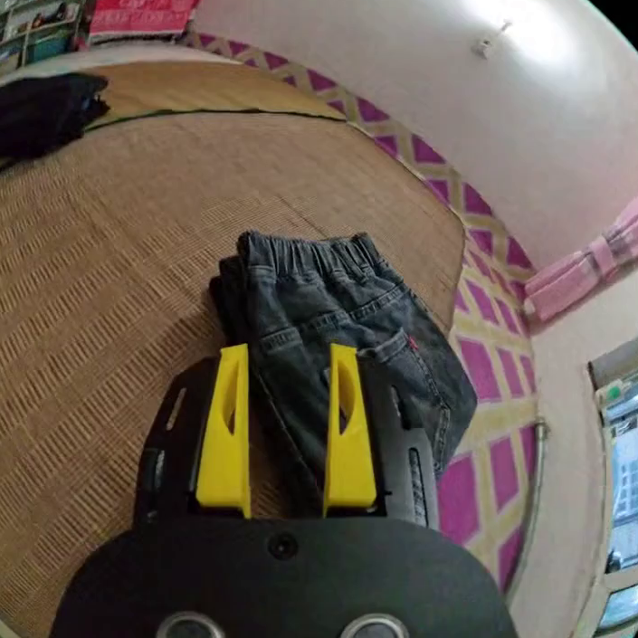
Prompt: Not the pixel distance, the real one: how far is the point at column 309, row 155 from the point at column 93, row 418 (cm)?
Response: approx. 76 cm

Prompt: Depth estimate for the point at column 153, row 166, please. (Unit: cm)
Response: approx. 34 cm

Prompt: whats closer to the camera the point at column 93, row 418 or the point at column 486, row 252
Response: the point at column 93, row 418

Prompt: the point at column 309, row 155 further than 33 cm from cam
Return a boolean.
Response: true

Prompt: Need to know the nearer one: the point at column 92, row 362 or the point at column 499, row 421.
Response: the point at column 92, row 362

